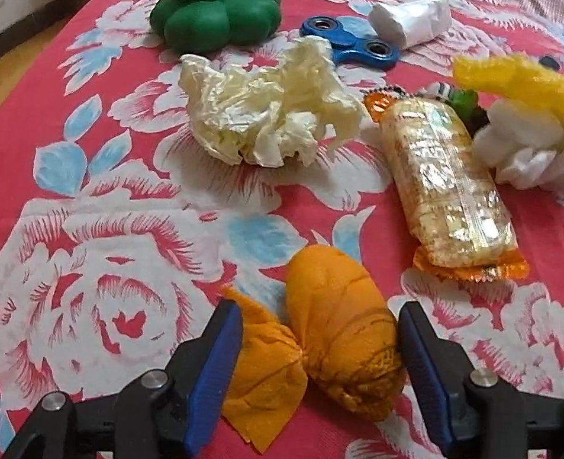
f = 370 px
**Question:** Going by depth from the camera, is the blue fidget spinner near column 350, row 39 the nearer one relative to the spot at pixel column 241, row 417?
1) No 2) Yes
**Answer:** 1

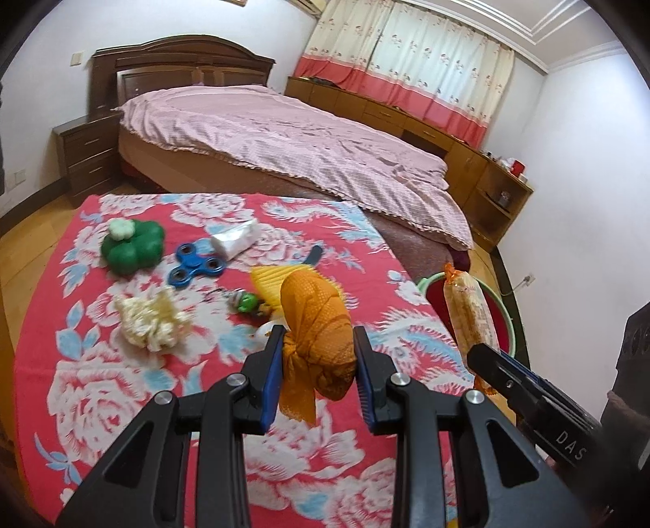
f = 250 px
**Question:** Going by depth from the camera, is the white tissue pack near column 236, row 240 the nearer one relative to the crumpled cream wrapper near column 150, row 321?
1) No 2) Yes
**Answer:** 1

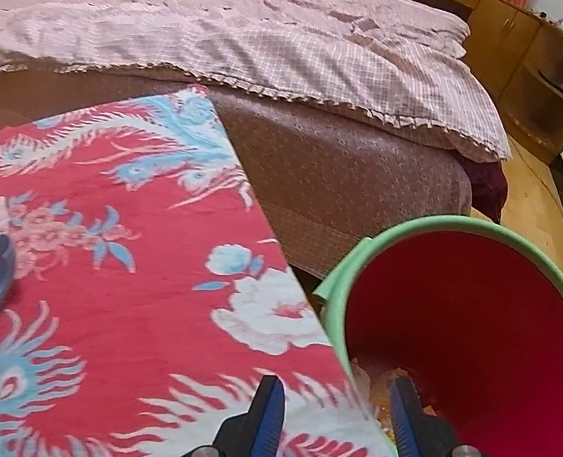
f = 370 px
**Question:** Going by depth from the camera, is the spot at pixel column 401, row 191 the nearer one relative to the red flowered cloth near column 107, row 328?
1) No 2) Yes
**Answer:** 1

